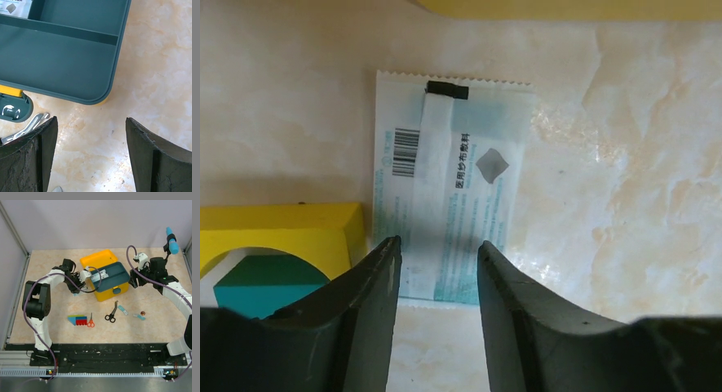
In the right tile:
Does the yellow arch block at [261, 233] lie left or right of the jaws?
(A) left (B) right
A
